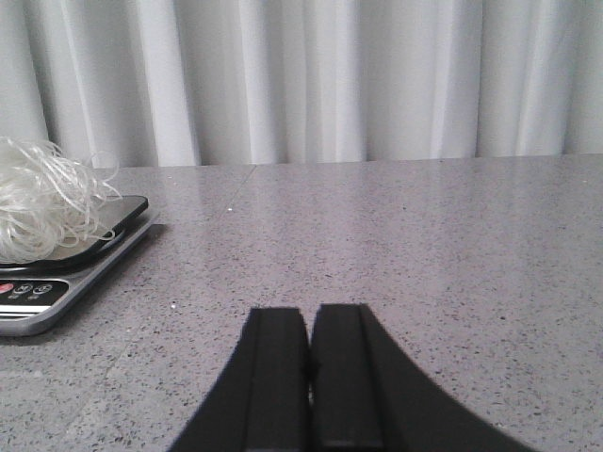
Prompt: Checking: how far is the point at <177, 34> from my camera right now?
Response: Looks like 26.2 in.

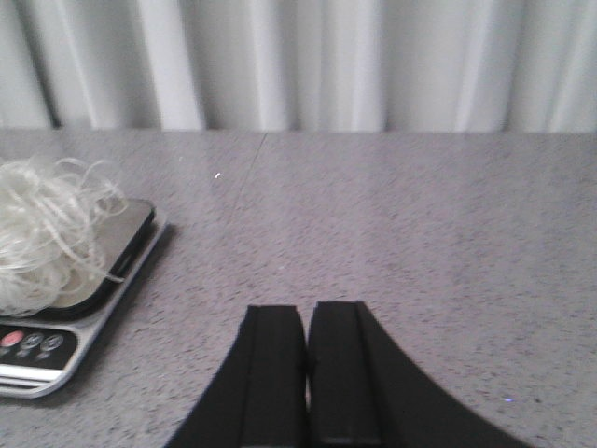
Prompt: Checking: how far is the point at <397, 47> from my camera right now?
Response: Looks like 23.8 in.

